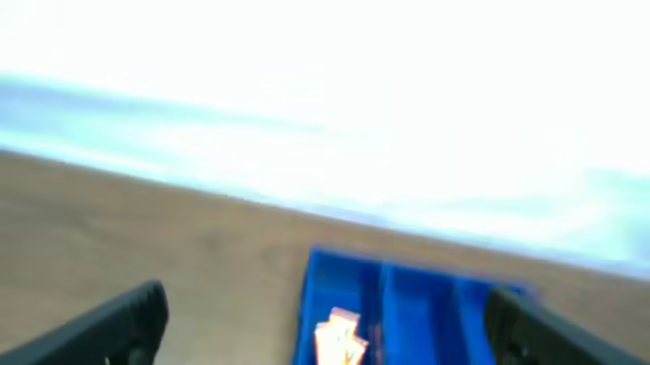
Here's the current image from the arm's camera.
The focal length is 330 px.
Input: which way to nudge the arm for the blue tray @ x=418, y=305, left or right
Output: right
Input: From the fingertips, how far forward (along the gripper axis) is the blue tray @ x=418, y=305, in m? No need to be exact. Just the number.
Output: 0.29
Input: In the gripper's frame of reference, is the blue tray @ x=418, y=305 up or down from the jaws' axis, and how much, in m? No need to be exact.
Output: 0.30 down
